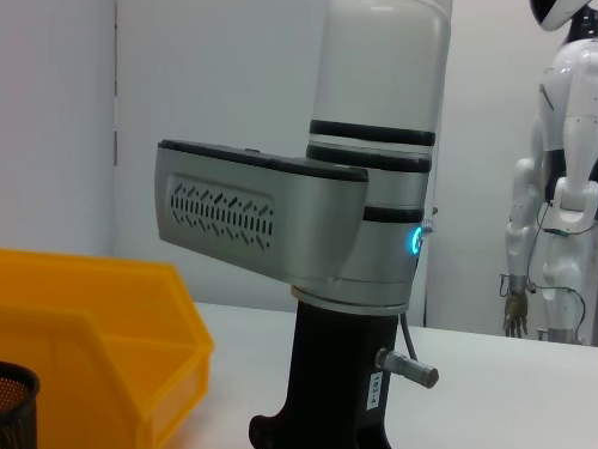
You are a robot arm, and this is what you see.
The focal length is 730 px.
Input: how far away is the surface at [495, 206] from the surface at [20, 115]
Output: Somewhere around 219.9 centimetres.
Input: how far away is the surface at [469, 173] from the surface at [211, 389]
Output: Somewhere around 218.5 centimetres.
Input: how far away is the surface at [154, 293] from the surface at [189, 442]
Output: Somewhere around 11.1 centimetres.
